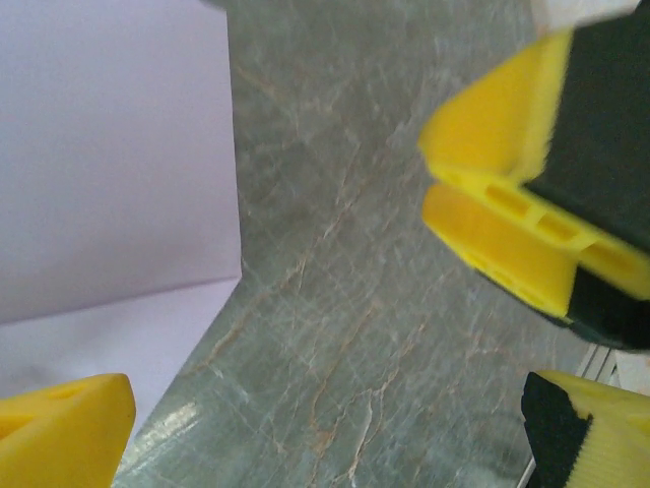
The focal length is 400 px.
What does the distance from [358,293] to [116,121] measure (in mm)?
126

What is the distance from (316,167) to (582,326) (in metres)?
0.12

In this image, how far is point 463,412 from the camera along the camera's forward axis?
260 millimetres

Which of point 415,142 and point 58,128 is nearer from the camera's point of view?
point 58,128

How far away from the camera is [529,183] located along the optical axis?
7.6 cm

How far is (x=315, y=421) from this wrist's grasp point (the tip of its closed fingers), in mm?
94

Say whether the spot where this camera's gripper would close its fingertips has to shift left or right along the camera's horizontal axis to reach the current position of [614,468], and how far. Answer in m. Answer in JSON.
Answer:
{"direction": "right", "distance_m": 0.046}

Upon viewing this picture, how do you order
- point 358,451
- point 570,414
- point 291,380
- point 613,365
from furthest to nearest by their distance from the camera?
point 613,365 → point 358,451 → point 291,380 → point 570,414

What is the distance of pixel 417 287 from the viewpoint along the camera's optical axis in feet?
0.75

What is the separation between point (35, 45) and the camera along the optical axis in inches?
4.40

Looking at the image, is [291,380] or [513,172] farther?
[291,380]

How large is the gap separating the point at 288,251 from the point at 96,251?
7.3 centimetres

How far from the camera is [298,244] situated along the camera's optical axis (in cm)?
17.2

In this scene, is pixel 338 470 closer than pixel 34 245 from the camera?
No

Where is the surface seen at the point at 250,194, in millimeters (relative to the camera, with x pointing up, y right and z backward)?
(20, -27, -157)

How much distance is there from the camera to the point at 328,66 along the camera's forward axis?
7.35 inches

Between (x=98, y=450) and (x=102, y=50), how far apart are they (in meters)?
0.11

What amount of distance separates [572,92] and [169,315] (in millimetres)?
128

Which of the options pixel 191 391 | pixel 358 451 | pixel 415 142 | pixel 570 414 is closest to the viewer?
pixel 570 414

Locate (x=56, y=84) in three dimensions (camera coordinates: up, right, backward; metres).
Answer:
(0.046, -0.077, -0.115)

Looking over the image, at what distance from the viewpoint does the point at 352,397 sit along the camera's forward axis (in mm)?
192

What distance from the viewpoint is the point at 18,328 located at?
4.25 inches

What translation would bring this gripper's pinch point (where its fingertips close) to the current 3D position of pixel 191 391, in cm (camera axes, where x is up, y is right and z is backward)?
(-1.7, -4.6, -4.6)

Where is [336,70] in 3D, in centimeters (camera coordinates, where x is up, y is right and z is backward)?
(8.3, 0.8, -19.0)

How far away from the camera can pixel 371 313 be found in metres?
0.20

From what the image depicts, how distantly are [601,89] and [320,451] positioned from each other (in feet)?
0.55

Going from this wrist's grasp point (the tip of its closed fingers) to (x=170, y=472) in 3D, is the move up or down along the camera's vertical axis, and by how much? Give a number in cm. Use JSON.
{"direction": "down", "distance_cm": 4.2}
